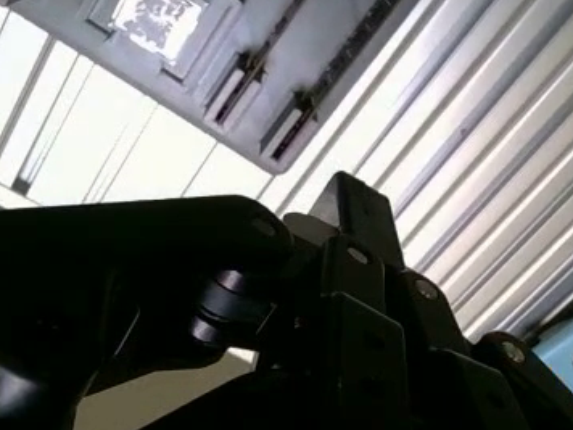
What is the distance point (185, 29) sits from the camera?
323mm

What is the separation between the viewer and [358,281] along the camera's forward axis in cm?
10.7

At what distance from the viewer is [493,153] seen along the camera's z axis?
37.2cm

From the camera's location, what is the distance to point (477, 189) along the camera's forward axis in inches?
15.07

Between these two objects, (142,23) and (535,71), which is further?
(535,71)

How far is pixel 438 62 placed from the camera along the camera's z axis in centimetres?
34.6

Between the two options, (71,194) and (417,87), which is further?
(71,194)

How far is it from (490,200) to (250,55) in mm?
169

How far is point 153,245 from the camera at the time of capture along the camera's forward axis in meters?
0.096

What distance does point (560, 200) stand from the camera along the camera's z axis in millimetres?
387

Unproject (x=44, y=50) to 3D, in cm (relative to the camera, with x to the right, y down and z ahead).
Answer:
(-12.8, -8.7, 34.7)

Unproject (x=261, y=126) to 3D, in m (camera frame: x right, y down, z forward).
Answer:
(-0.013, -0.049, 0.357)

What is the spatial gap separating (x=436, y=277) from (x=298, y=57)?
0.171m

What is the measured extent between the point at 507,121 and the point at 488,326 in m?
0.149

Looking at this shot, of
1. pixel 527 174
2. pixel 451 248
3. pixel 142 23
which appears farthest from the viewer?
pixel 451 248

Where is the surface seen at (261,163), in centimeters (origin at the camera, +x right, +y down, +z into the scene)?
(-1.4, -2.9, 36.8)

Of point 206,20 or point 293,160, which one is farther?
point 293,160

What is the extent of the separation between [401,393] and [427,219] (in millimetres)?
321

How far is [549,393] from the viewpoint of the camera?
0.104 m

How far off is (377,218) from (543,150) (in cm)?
26.5

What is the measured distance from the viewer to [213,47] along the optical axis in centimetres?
33.0

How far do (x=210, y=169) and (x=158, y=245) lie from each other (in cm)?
28.5

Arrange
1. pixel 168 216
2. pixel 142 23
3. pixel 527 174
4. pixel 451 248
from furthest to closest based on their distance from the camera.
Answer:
pixel 451 248, pixel 527 174, pixel 142 23, pixel 168 216
